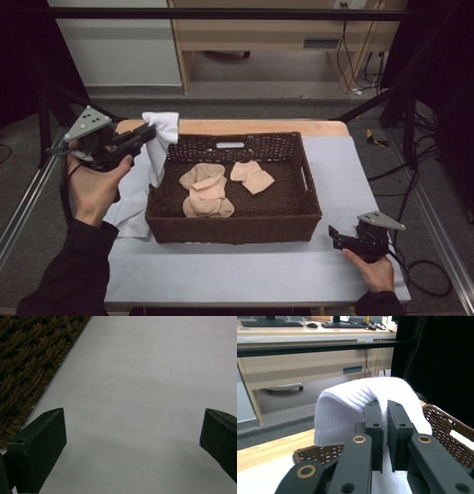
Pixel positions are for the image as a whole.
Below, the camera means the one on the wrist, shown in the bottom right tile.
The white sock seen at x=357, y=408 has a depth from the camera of 5 in.
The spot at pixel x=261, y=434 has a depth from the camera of 53 in.
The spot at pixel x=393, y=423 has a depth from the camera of 3 in.
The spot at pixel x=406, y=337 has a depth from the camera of 56 in.
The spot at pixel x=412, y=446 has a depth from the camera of 3 in.
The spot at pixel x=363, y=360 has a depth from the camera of 65 in.
